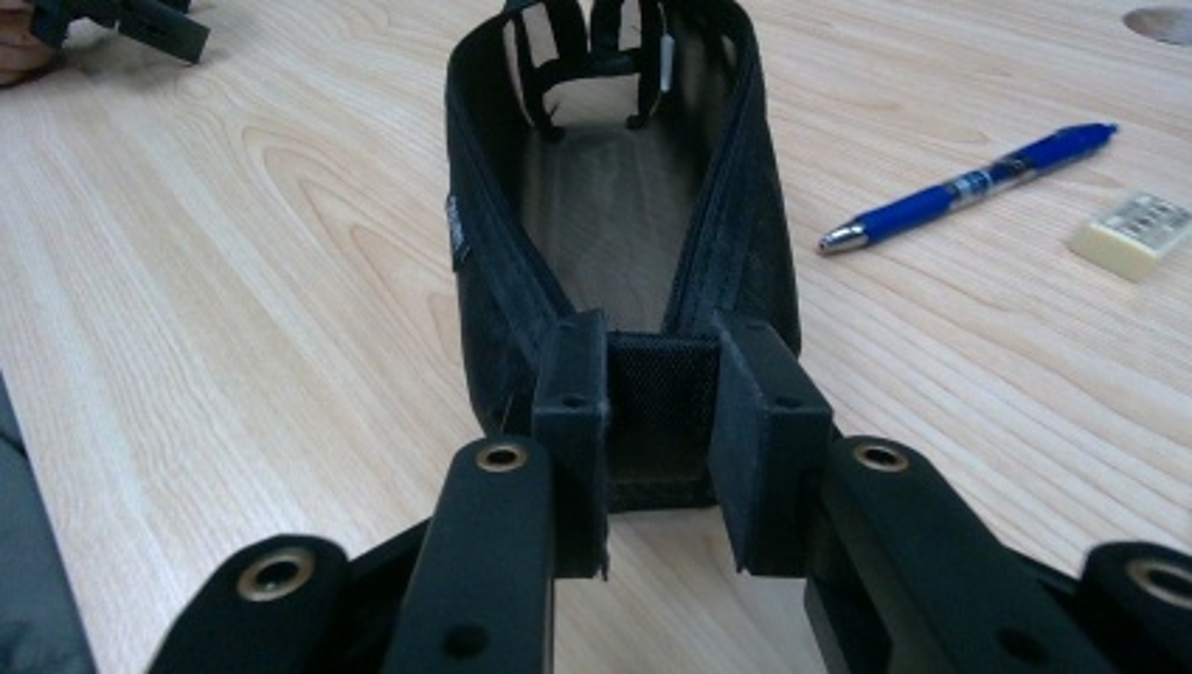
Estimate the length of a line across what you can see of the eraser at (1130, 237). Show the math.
Actual span ~ 3.2 cm
Opposite edges: (1099, 265), (1168, 203)
Span in the image = sqrt((1168 - 1099)**2 + (265 - 203)**2) = 93 px
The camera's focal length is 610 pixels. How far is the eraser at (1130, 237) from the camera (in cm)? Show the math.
Depth = focal length * actual span / span in the image = 610 * 3.2 / 93 = 21.0 cm
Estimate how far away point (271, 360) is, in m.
0.205
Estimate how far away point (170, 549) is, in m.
0.163
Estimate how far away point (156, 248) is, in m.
0.250
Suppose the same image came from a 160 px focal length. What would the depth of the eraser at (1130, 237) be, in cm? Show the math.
Depth = focal length * actual span / span in the image = 160 * 3.2 / 93 = 5.5 cm
